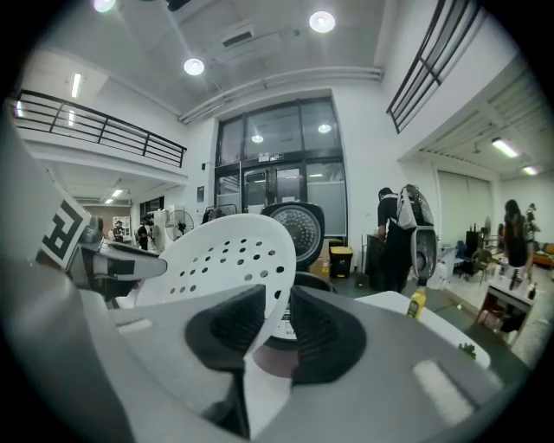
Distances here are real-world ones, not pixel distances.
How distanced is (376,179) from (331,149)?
1.23m

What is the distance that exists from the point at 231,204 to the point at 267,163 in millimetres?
1369

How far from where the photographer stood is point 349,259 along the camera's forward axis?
6.976 ft

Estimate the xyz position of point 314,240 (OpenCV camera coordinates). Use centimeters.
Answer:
(14.4, 7.8, 50.5)

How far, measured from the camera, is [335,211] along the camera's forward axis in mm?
2772

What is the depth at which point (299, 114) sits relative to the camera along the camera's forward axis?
288.8cm

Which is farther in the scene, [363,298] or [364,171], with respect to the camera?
[364,171]

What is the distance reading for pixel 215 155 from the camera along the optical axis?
3.48 m

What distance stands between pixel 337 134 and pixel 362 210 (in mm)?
1959

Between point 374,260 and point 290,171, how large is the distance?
8.224ft

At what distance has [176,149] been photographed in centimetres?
317.6

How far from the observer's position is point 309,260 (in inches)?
19.84

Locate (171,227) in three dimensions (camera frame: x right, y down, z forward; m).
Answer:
(-3.079, 0.164, 3.154)

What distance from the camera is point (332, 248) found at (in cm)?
239.0

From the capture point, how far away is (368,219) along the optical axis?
231.2cm

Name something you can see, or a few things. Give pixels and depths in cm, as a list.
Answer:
- tray [216, 256]: 16.5 cm

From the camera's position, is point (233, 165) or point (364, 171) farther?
point (233, 165)

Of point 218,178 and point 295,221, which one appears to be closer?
point 295,221
